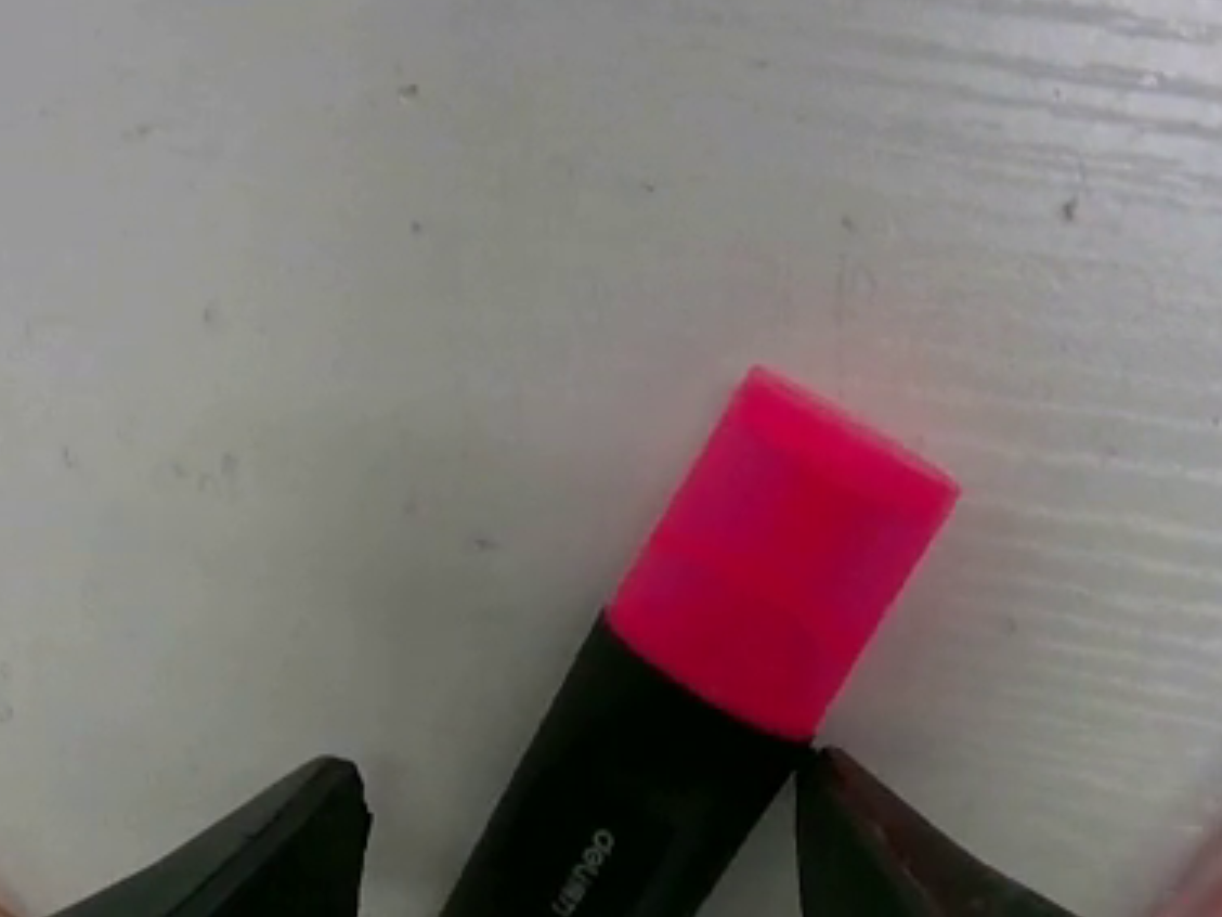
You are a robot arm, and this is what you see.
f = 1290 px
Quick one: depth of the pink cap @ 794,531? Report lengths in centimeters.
13.2 centimetres
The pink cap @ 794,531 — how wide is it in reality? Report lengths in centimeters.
2.5 centimetres
